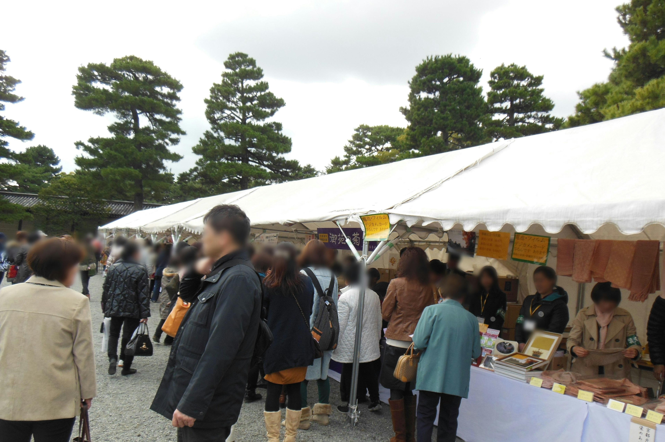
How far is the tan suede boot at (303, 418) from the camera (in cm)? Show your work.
Opposite edges: (281, 422), (311, 422)
Real size ≈ 26.9 cm
Size in the image = 311 − 281 = 30 px
Focal length ≈ 410 px
Depth = focal length × real size / size in the image = 410 × 26.9 / 30 = 367.6 cm
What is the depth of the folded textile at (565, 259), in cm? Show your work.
Opposite edges: (566, 238), (564, 275)
Real size ≈ 38.0 cm
Size in the image = √((566 − 564)² + (275 − 238)²) = 37 px
Depth = focal length × real size / size in the image = 410 × 38.0 / 37 = 421.1 cm
